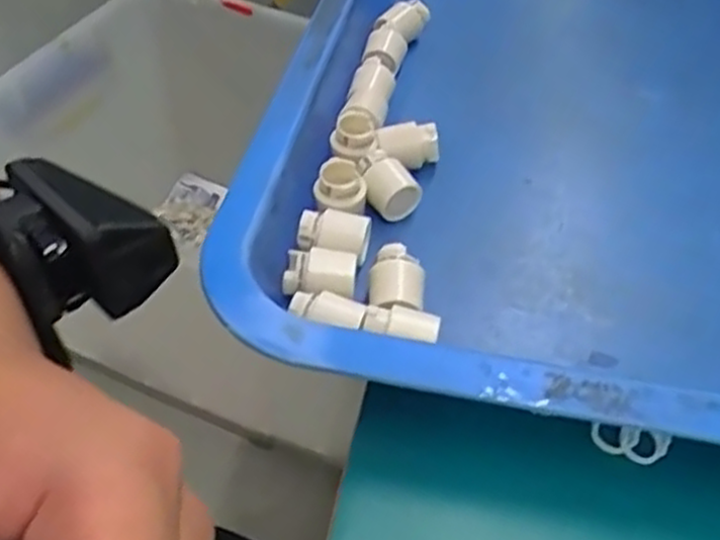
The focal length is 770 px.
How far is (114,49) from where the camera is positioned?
1294 millimetres

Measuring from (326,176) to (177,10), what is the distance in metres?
1.011

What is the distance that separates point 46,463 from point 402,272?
0.554 feet

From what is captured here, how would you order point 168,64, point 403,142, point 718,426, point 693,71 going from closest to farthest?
1. point 718,426
2. point 403,142
3. point 693,71
4. point 168,64

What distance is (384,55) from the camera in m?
0.391

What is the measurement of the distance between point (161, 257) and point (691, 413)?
168 millimetres

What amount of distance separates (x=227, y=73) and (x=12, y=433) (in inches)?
45.01

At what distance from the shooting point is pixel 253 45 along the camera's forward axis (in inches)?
45.34

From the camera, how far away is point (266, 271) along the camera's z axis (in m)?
0.285

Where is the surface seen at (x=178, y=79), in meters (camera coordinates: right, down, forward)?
(-0.305, -0.320, 1.295)

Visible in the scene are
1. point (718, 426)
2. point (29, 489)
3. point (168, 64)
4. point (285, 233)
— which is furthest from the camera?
point (168, 64)

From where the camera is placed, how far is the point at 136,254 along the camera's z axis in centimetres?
24.0

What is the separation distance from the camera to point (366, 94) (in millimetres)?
365

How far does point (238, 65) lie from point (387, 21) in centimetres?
83.9

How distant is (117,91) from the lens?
4.365ft

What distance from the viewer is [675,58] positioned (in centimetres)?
55.2

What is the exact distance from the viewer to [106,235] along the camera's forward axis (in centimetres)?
23.2

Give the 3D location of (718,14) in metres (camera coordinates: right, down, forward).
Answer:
(0.230, -0.164, 0.486)

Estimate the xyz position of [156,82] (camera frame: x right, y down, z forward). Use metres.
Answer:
(-0.346, -0.319, 1.312)

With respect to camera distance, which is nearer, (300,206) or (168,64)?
(300,206)

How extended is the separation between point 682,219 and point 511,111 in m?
0.181

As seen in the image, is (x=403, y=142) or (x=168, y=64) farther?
(x=168, y=64)

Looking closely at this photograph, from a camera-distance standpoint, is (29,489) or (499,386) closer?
(29,489)
